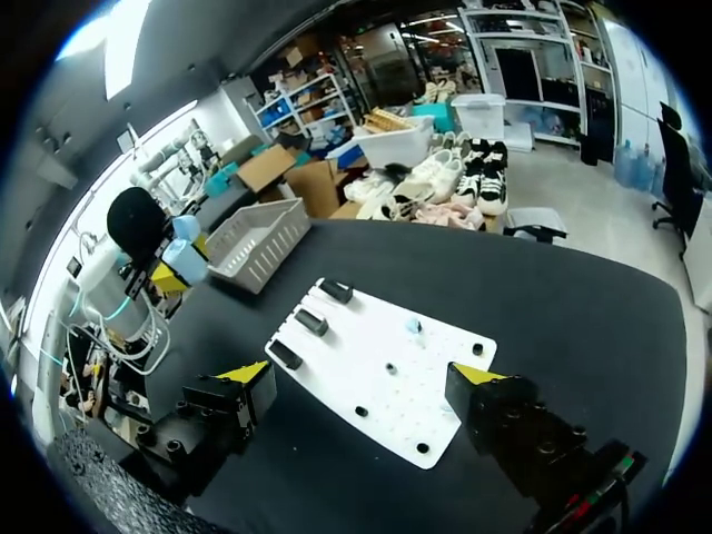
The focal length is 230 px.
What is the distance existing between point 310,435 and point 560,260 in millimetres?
421

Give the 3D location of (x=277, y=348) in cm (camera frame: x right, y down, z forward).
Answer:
(-11.8, 9.9, 30.8)

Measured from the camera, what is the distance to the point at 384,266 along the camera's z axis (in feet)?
1.250

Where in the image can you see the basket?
(257, 237)

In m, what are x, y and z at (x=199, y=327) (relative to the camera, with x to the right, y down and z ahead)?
(-0.404, 0.121, 0.479)

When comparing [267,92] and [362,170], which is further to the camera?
[267,92]

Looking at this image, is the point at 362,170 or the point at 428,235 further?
the point at 362,170

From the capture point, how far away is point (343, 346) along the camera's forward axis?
0.302 m

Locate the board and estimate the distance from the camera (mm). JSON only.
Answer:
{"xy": [383, 363], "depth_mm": 266}

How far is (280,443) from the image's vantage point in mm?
241

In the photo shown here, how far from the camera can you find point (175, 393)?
36.4 centimetres

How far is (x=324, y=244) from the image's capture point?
491 millimetres

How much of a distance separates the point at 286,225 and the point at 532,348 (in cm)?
50.5

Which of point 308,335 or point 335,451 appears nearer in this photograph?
point 335,451

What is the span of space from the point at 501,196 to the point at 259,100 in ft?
17.176

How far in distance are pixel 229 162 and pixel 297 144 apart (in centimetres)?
136.5

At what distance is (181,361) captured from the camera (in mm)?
425

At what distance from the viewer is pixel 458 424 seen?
0.620ft

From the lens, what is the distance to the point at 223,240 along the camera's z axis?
663mm
